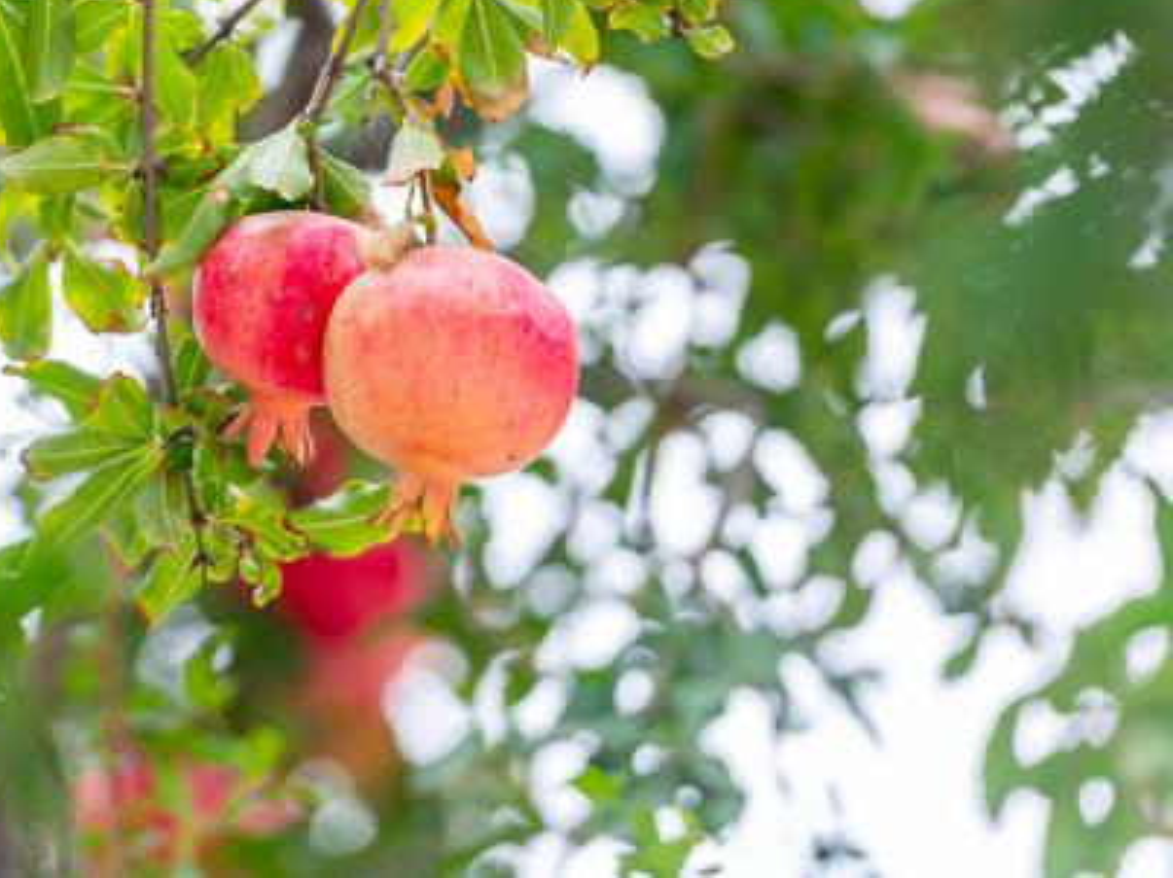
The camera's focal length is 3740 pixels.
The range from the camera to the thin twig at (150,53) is 1.36 m.
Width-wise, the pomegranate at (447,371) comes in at 0.08 m.
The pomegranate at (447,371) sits 1.24 m from the camera.
